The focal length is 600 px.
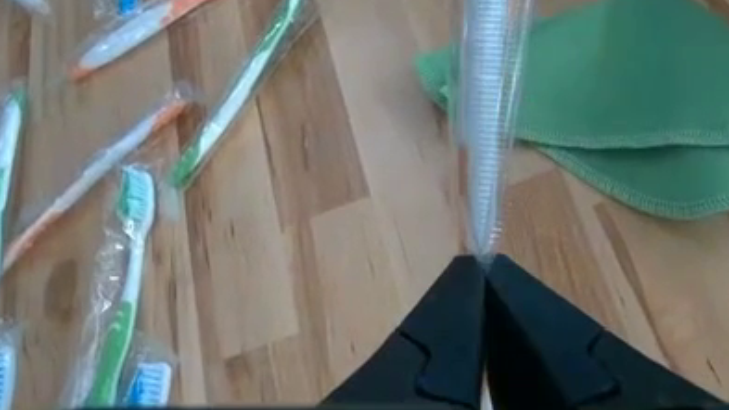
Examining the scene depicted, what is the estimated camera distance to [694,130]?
21.5 centimetres

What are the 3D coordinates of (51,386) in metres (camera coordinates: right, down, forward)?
(-0.135, 0.078, 0.280)

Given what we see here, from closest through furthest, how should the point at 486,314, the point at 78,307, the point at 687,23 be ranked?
1. the point at 486,314
2. the point at 687,23
3. the point at 78,307

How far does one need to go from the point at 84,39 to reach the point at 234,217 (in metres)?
0.163

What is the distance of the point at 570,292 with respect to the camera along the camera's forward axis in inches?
9.08

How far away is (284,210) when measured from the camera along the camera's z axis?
0.930ft

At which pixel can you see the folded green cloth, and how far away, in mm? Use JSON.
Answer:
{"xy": [670, 99], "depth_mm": 228}

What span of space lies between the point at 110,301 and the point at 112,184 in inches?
2.47

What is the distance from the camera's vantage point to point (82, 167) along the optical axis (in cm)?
32.6

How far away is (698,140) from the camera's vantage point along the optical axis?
213 mm

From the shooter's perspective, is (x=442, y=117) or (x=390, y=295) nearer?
(x=390, y=295)

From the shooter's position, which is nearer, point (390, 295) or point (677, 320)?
point (677, 320)

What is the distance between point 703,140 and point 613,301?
0.070 metres

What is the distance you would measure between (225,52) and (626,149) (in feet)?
0.708

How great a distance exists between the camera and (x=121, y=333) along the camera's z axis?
0.272m

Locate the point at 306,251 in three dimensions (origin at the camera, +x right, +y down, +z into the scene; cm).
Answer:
(-2.4, 2.0, 27.2)

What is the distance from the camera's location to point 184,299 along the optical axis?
0.280 metres

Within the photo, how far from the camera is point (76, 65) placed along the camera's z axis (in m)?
0.356
